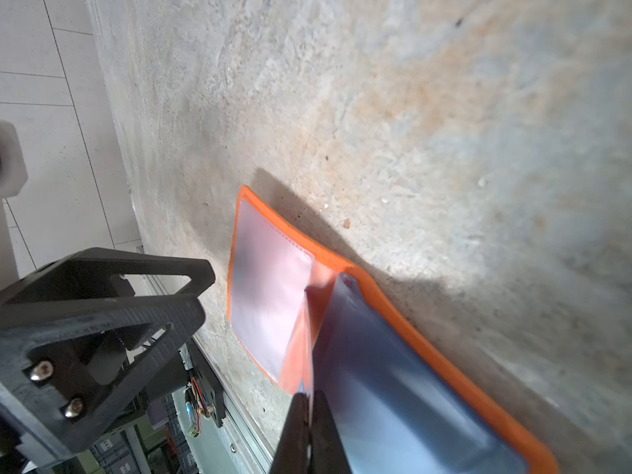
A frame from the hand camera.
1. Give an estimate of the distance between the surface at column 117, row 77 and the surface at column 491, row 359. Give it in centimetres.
45.5 centimetres
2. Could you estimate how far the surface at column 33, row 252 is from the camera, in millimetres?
450 millimetres
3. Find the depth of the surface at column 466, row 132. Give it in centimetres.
7.0 centimetres
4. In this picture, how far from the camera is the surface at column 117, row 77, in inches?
13.2 inches
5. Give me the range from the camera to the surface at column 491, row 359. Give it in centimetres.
7.5 centimetres
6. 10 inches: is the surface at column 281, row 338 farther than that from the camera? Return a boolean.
false
